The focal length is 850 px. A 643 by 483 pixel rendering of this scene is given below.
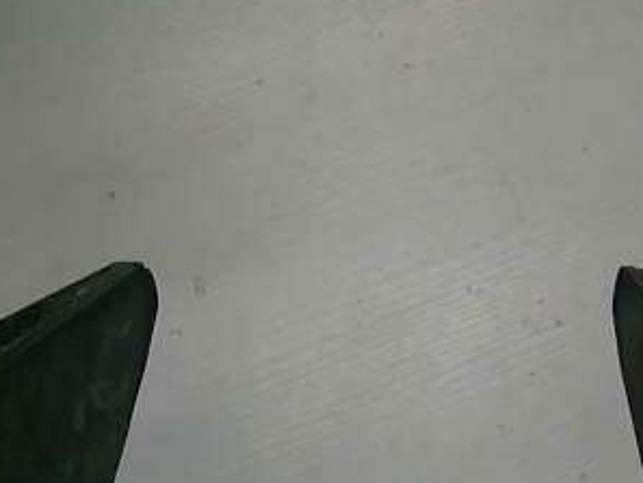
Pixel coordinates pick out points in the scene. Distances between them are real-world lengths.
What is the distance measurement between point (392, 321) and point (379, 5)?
123 mm

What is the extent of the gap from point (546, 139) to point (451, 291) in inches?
2.88

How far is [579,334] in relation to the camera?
346 mm

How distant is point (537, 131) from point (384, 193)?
0.069m

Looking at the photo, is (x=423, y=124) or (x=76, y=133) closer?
(x=76, y=133)

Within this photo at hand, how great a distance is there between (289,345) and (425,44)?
0.418 feet

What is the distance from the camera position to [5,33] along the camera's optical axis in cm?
30.4

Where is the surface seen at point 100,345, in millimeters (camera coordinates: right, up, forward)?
(-33, -15, 133)

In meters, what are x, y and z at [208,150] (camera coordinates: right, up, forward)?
(-0.041, 0.034, 0.318)

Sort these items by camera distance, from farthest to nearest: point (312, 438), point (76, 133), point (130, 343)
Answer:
point (312, 438), point (76, 133), point (130, 343)

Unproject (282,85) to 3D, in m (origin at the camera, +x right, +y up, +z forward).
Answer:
(-0.014, 0.059, 0.320)

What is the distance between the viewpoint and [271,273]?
32.4 centimetres

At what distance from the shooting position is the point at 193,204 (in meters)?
0.318

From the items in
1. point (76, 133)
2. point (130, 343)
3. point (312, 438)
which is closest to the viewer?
point (130, 343)

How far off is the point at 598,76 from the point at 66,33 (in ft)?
0.682

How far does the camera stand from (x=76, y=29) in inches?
12.11

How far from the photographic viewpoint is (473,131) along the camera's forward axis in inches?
13.13

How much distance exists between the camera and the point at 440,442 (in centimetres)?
33.9

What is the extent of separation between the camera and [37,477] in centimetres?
11.3

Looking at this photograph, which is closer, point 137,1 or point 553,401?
point 137,1

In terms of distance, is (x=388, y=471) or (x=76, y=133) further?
(x=388, y=471)

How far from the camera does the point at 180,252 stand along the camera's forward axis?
31.8cm

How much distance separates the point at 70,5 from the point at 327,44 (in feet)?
0.305
